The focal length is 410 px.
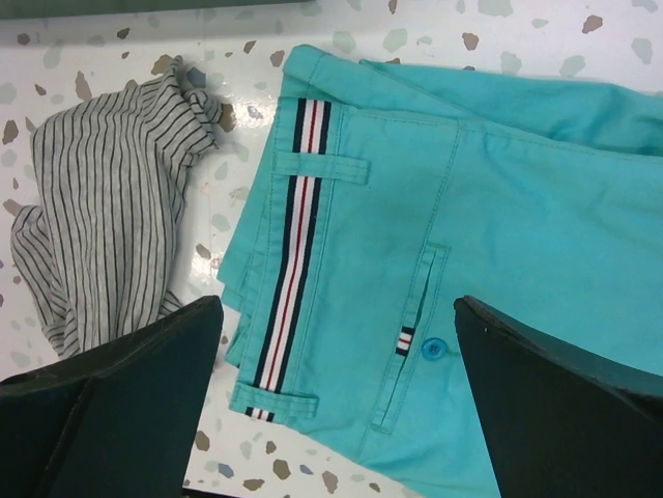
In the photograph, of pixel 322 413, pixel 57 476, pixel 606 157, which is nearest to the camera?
pixel 57 476

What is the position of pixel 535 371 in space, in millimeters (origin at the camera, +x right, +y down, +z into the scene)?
(43, 25, 88)

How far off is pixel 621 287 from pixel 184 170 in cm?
28.0

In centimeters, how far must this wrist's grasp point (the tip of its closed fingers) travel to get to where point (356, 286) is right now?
10.8

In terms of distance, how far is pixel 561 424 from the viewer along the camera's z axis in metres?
0.08

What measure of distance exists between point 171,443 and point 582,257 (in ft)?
0.74

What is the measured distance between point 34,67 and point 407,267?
303mm

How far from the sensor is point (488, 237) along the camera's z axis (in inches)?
9.33

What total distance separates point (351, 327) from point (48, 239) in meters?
0.23

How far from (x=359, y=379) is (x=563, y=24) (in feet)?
0.81

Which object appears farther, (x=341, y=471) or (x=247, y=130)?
(x=341, y=471)

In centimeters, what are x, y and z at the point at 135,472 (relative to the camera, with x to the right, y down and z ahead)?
(-4.5, 4.8, 8.9)

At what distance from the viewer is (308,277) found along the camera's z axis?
0.26 meters

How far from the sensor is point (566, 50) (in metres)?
0.23

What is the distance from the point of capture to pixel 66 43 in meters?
0.28

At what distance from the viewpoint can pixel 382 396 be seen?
26.8 centimetres

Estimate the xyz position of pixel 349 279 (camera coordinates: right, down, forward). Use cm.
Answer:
(0.6, 1.5, 25.6)

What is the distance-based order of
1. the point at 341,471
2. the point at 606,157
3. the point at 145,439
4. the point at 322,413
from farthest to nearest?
the point at 341,471
the point at 322,413
the point at 606,157
the point at 145,439

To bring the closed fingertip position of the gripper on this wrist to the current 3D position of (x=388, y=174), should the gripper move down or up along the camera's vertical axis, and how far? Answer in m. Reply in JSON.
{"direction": "up", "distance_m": 0.063}

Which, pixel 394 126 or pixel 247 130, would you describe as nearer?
pixel 394 126

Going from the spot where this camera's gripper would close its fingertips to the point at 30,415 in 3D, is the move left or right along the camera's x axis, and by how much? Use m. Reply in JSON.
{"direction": "left", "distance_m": 0.044}

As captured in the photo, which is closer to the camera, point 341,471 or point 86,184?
point 86,184

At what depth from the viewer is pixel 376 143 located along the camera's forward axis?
0.23 meters

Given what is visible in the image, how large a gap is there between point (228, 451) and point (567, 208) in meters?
0.31

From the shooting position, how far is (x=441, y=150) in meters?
0.23

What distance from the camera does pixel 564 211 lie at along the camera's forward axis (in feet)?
0.74

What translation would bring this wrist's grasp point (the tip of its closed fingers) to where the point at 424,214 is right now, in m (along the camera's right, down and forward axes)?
(0.050, -0.042, 0.088)
